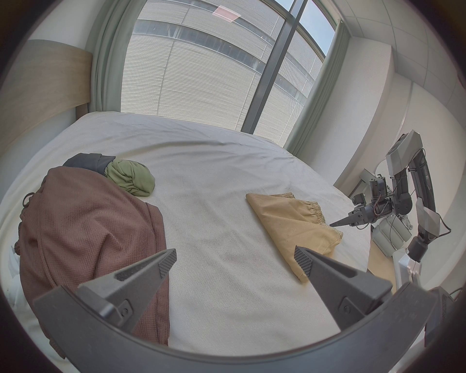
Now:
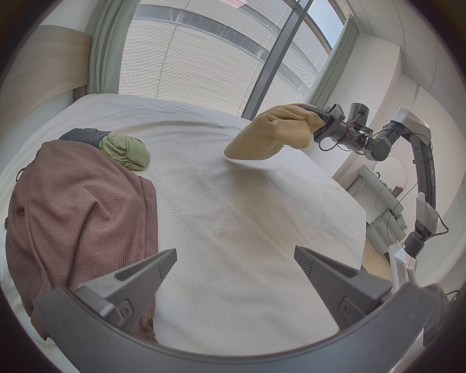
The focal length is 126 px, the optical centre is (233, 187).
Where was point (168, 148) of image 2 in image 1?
[171, 171]
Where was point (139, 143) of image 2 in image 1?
[144, 168]
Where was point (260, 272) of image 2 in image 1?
[264, 291]
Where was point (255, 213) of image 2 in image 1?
[258, 233]
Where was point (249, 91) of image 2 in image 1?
[248, 105]
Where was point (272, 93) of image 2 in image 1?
[270, 103]
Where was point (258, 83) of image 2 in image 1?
[255, 96]
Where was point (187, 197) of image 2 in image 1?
[192, 222]
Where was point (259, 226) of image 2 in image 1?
[263, 246]
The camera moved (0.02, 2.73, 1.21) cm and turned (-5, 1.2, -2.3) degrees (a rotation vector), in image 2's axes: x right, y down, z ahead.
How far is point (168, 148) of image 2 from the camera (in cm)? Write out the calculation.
Match in image 1: (171, 171)
Lens distortion: too large to triangulate
Depth ~ 32.7 cm
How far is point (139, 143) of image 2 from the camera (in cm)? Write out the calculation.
Match in image 1: (144, 168)
Lens distortion: too large to triangulate
Depth ~ 24.2 cm
